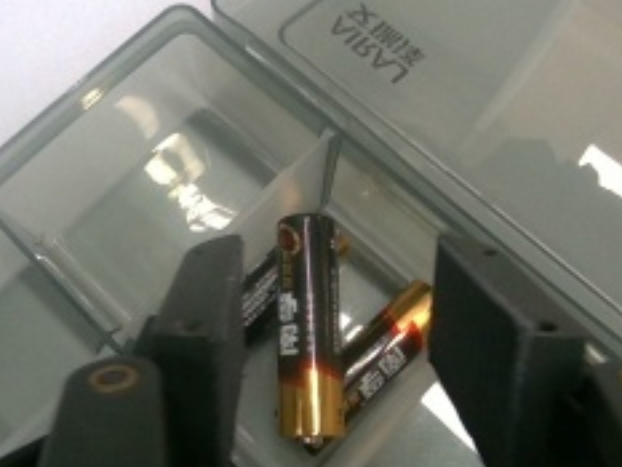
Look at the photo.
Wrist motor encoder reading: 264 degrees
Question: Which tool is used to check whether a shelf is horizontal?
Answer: A spirit level

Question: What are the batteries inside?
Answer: The batteries are in a compartment of a clear plastic box.

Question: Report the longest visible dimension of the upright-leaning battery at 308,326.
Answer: approximately 5.4cm

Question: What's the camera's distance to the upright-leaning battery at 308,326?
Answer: approximately 13.2cm

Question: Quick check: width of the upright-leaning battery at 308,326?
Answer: approximately 1.3cm

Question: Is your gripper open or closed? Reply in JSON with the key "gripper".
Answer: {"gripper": "open"}

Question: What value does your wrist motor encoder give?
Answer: 264 degrees

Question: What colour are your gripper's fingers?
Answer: Your gripper's fingers are black.

